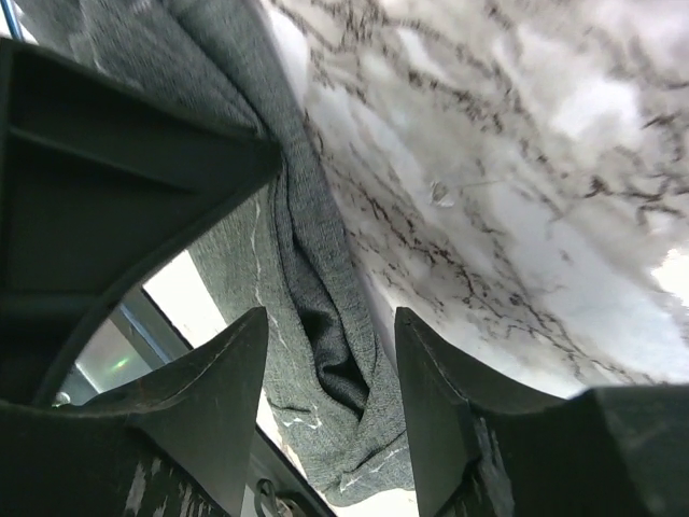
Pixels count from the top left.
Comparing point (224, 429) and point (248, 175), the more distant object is point (248, 175).
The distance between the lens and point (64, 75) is 10.4 centimeters.
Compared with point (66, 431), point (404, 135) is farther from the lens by 8.1 centimeters.
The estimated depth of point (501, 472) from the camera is 5.4 centimeters.
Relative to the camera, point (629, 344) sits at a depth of 11.7 centimeters.
